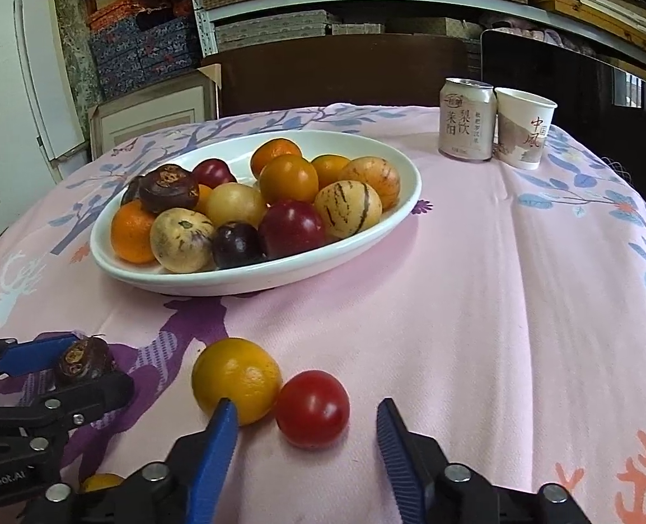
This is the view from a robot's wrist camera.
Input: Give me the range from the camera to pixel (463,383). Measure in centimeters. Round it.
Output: About 14 cm.
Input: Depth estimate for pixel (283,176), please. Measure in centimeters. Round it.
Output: About 21 cm.
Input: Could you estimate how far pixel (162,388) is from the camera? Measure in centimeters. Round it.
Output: Its depth is about 15 cm.
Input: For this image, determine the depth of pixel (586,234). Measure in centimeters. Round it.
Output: About 22 cm.
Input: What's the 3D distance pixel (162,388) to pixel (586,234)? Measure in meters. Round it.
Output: roughly 0.31 m
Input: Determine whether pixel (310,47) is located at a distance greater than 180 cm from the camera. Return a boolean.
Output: False
